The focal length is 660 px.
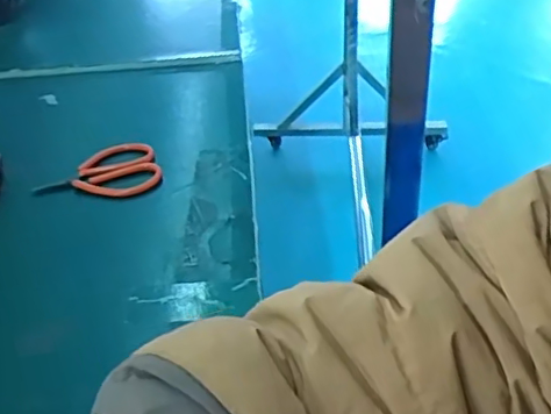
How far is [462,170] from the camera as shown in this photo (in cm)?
244.4

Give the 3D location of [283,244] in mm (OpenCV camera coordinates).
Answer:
(23, 114, 1995)

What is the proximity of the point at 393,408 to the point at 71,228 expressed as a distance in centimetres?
38.0

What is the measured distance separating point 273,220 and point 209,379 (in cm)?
175.2

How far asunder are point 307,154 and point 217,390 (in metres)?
1.763

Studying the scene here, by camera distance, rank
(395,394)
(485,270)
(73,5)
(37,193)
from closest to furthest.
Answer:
(395,394), (485,270), (37,193), (73,5)

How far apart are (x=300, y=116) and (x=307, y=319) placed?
1723 mm

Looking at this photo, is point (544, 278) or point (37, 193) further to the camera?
point (37, 193)

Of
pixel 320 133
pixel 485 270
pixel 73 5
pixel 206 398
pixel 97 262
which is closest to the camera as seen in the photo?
pixel 206 398

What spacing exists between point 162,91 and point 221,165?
204 millimetres

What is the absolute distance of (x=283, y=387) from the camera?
0.836 ft

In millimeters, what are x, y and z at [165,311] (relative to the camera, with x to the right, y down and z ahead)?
(-81, 77, 488)

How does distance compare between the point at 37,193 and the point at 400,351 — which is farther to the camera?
the point at 37,193

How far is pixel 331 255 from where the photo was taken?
2.001 meters

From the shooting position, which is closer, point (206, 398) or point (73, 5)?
point (206, 398)

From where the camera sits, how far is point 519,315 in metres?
0.276

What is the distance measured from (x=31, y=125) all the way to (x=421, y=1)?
444 millimetres

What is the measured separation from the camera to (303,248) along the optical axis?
6.569 feet

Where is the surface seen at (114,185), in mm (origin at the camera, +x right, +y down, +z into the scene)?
(-151, -20, 617)

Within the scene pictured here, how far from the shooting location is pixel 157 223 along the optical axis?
1.886 ft

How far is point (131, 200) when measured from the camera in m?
0.604

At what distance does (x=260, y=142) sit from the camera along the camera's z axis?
1.982 metres

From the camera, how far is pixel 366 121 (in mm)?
1945
